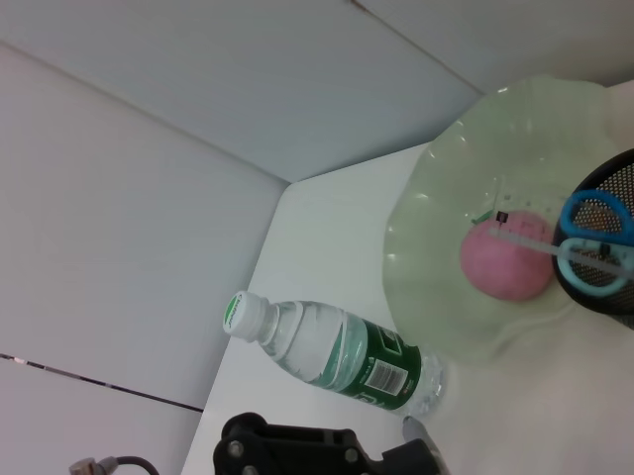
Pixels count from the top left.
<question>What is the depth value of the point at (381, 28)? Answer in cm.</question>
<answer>50.2 cm</answer>
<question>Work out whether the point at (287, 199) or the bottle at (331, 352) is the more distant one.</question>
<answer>The point at (287, 199)</answer>
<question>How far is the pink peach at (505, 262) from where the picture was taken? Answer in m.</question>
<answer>0.398 m</answer>
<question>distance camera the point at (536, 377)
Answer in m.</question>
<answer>0.403 m</answer>
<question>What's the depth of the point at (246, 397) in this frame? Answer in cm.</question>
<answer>73.9 cm</answer>
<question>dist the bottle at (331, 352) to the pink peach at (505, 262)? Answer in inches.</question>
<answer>5.3 in</answer>
